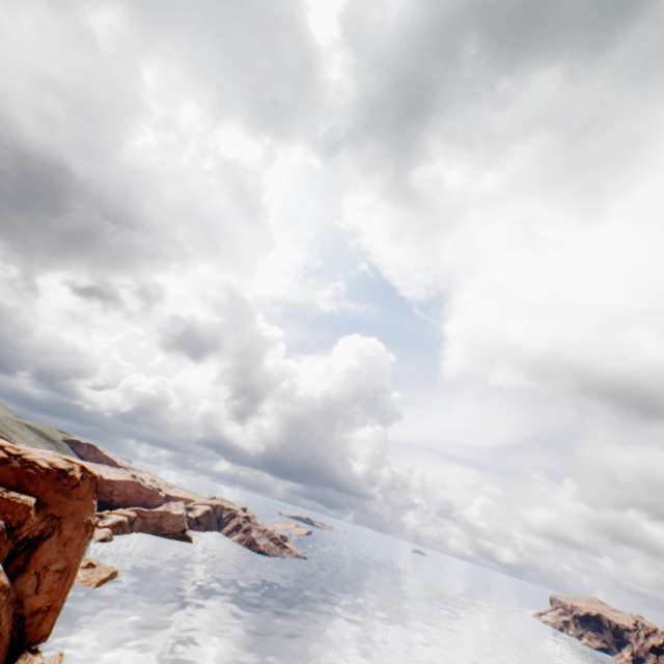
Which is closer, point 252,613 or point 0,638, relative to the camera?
point 0,638

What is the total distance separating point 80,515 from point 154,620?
23052 millimetres

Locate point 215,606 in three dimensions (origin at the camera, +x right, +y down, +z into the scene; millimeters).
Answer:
(-23181, 54501, 65938)

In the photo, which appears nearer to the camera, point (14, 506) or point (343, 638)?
point (14, 506)

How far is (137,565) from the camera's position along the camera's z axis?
245ft

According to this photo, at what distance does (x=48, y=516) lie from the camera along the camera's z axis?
137 ft

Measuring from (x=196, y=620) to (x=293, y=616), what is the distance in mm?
24121

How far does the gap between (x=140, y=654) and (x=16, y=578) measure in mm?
19213

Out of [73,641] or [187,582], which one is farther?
[187,582]

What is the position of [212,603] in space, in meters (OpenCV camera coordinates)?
(-24.16, 54.70, 66.94)

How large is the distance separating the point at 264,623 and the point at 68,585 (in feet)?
125

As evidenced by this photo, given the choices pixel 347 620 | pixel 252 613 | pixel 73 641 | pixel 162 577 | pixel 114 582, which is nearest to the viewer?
pixel 73 641

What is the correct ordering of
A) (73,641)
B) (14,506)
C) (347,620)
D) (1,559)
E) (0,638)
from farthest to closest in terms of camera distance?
(347,620)
(73,641)
(14,506)
(1,559)
(0,638)

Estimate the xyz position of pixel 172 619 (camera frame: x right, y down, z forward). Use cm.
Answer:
(-2676, 4837, 5578)

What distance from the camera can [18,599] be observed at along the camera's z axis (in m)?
38.1

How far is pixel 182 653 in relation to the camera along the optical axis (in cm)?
4734

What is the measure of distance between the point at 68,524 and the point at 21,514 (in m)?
8.39

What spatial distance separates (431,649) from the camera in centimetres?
7750

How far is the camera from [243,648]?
2101 inches

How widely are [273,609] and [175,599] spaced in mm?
21831

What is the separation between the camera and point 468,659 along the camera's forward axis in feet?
258

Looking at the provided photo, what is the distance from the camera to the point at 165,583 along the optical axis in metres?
69.7

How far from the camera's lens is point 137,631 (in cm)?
4941
